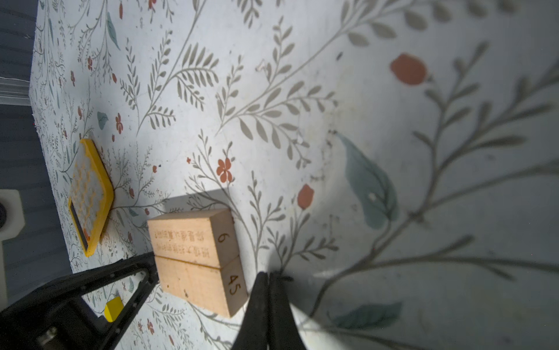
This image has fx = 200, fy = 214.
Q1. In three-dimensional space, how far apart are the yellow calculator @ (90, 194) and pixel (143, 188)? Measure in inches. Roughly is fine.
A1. 4 in.

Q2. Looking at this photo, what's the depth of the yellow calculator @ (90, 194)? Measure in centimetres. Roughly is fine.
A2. 23 cm.

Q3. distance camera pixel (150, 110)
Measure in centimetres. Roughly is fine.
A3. 14 cm.

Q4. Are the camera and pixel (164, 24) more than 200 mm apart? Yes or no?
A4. No.

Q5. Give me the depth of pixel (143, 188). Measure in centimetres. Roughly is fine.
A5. 17 cm.

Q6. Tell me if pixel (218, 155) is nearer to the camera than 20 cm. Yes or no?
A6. Yes.

